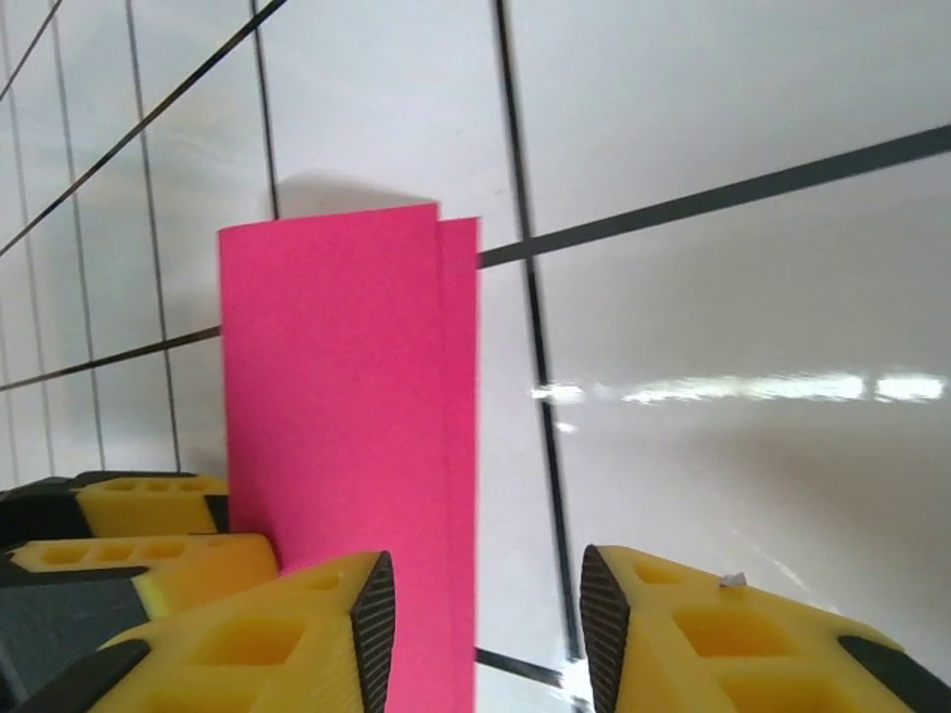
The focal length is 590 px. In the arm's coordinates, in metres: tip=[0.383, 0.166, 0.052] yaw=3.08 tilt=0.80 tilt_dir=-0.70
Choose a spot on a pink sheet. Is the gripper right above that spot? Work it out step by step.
Pink sheet: pixel (348, 311)
Spot straight below the gripper: (611, 520)
Gap right in the picture ≈ -0.076 m
Gap up in the picture ≈ 0.048 m
Picture right, in the arm's axes = (cos(yaw), sin(yaw)) = (cos(3.08), sin(3.08)) = (-0.998, 0.062)
Picture up, in the arm's axes = (-sin(yaw), cos(yaw)) = (-0.062, -0.998)
Move = gap right * picture right + gap up * picture up = -0.076 * (-0.998, 0.062) + 0.048 * (-0.062, -0.998) = (0.073, -0.053) m
Goal = tip + move = (0.383, 0.166) + (0.073, -0.053) = (0.456, 0.113) m
Length of the move = sqrt(0.073^2 + (-0.053)^2) = 0.090 m
Lined up (within 0.02 m)? 0.090 >= 0.02, so no
